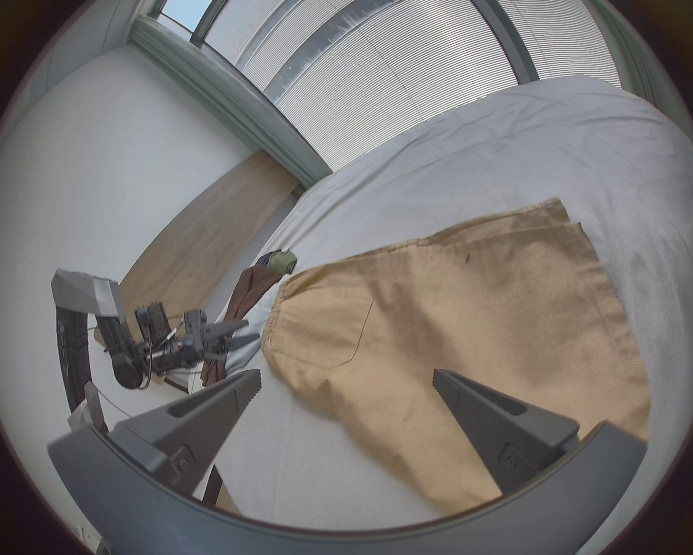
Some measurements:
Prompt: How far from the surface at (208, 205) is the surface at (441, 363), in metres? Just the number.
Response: 1.191

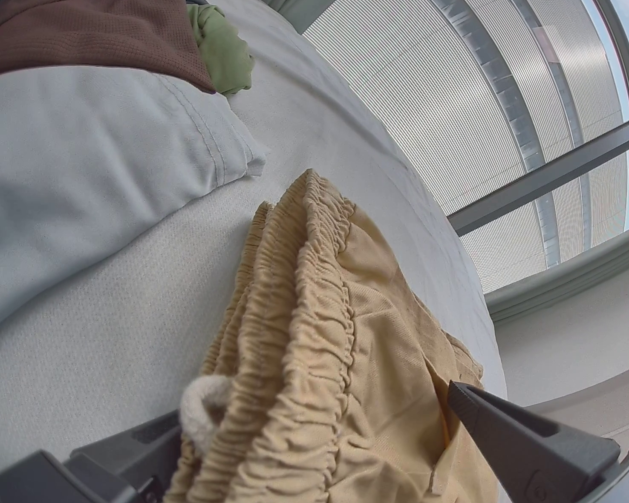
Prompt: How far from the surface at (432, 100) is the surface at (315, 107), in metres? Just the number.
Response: 0.927

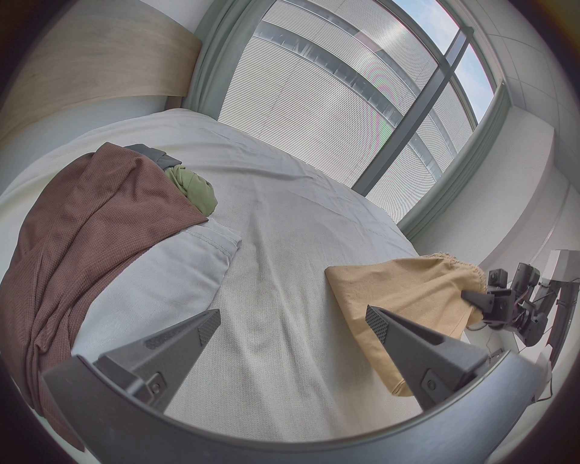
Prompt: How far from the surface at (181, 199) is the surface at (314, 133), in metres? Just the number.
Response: 1.158

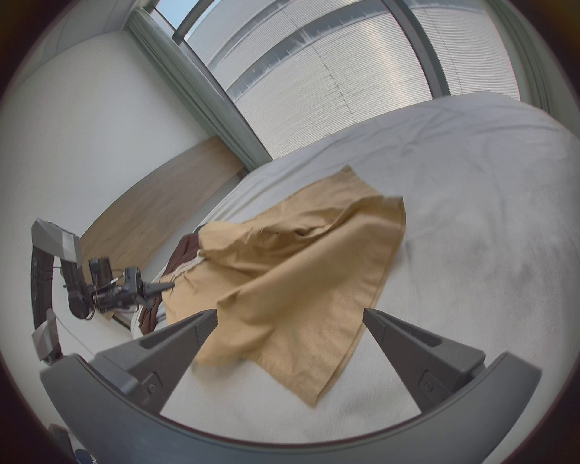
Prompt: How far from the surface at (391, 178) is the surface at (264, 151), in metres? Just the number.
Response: 1.202

